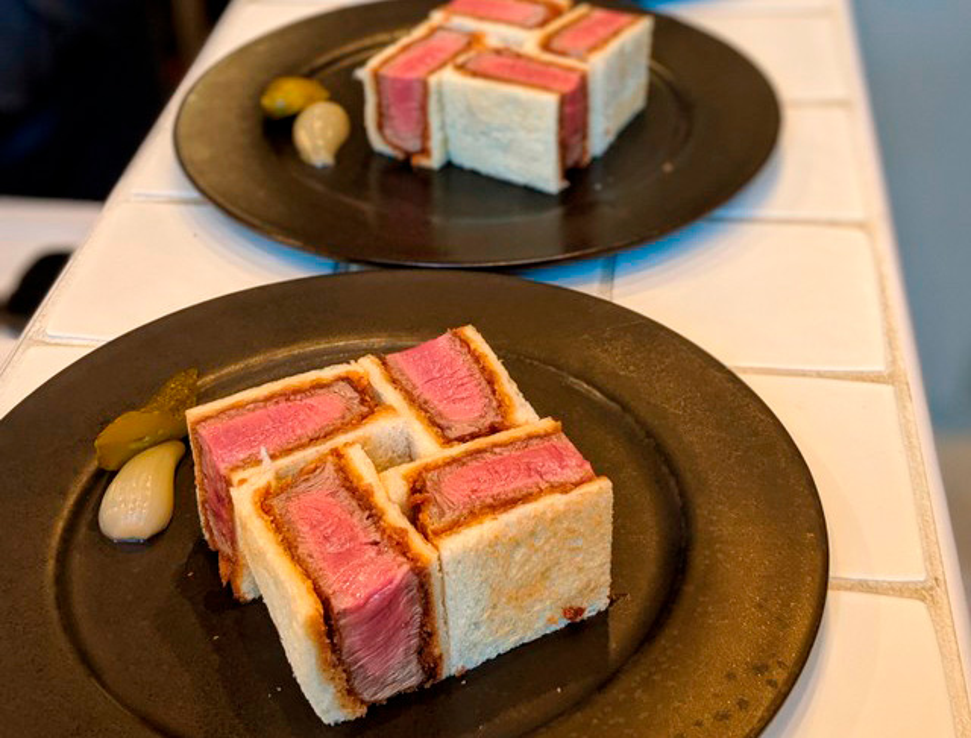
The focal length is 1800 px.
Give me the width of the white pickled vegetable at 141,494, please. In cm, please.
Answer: That'd be about 1.9 cm.
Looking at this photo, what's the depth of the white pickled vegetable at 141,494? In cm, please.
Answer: It's about 52.7 cm away.
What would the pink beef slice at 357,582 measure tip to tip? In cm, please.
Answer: About 6.2 cm.
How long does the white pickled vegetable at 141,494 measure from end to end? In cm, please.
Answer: It comes to about 3.4 cm.
